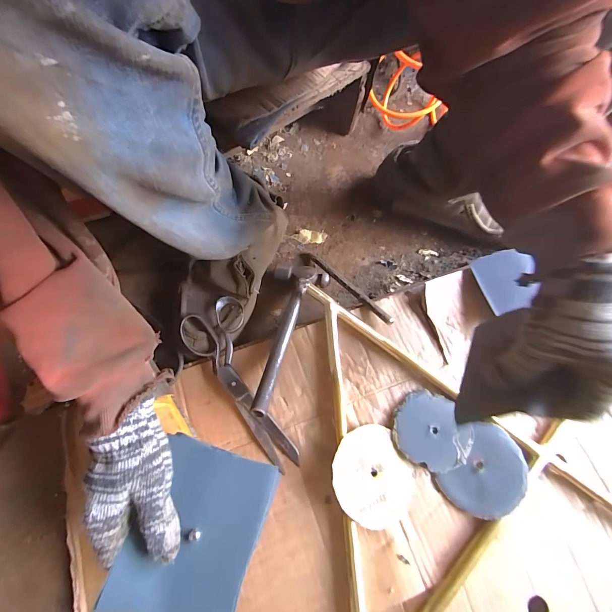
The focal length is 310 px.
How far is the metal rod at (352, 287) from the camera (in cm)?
49.1
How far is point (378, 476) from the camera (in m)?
0.381
